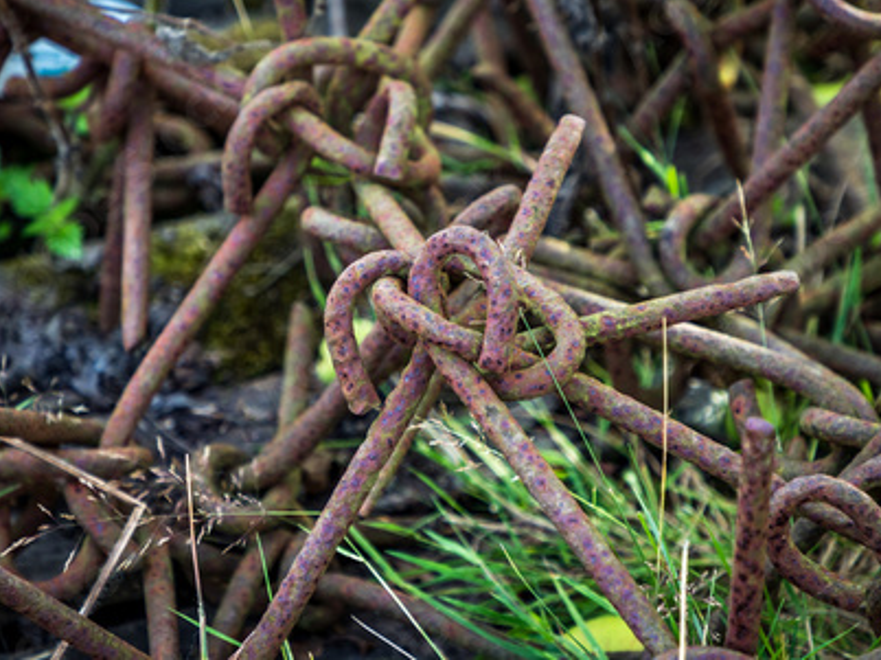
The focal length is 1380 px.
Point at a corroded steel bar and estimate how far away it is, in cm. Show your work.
Position in the image: (557, 501)
Edges: (426, 303), (662, 650)
Size in the image = √((662 - 426)² + (650 - 303)²) = 420 px
Physical size ≈ 19.9 cm
Distance = focal length · physical size / size in the image = 1380 · 19.9 / 420 = 65.4 cm
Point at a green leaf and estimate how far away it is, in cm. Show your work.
Position in the image: (605, 634)
Edges: (566, 632), (641, 643)
Size in the image = √((641 - 566)² + (643 - 632)²) = 76 px
Physical size ≈ 4.4 cm
Distance = focal length · physical size / size in the image = 1380 · 4.4 / 76 = 79.9 cm
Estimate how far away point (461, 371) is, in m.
0.68
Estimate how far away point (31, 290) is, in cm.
104.0
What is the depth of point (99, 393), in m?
0.96
